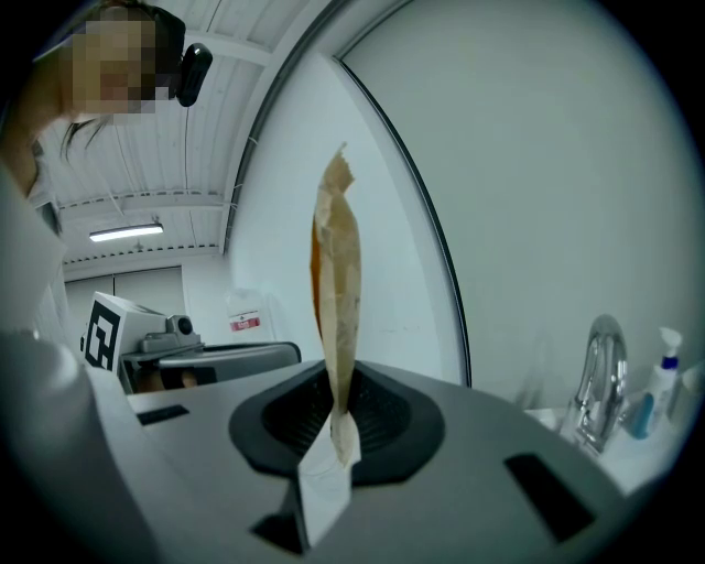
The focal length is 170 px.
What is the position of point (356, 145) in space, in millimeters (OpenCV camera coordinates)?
(19, -380, 395)

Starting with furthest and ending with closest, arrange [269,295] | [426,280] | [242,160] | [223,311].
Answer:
1. [223,311]
2. [242,160]
3. [269,295]
4. [426,280]

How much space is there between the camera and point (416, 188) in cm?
43.8

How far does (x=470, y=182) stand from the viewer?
324mm

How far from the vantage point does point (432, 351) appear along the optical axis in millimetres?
311

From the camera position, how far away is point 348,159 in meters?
0.424

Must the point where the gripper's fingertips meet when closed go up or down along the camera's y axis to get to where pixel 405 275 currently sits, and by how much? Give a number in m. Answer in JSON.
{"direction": "up", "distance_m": 0.063}

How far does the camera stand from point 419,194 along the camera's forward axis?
17.14 inches

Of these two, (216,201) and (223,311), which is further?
(223,311)

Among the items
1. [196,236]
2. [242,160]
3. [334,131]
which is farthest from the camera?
[196,236]

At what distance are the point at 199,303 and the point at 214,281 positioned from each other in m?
0.565

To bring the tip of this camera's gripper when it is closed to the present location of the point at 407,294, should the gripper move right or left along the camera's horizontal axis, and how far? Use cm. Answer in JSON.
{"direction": "right", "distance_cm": 13.1}

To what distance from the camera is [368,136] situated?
36.0 centimetres

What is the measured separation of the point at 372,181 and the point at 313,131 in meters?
0.454

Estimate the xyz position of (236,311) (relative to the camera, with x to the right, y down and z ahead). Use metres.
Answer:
(-0.701, 0.190, 0.908)

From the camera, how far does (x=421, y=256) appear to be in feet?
1.081

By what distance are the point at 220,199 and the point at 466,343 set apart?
2838 mm

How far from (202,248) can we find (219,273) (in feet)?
2.420

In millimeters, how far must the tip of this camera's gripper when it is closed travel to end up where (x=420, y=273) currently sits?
269

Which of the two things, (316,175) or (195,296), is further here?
(195,296)

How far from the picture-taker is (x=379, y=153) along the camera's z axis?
0.347 meters

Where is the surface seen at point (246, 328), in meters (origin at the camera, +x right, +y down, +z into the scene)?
(-0.628, 0.294, 0.898)

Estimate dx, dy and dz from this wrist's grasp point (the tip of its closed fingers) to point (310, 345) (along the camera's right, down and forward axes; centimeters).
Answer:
(-17.0, 23.8, 60.2)

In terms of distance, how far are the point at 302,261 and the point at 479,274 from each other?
0.618 metres

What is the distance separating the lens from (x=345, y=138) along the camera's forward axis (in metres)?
0.422

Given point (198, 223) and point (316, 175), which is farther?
point (198, 223)

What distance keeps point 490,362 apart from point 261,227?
54.50 inches
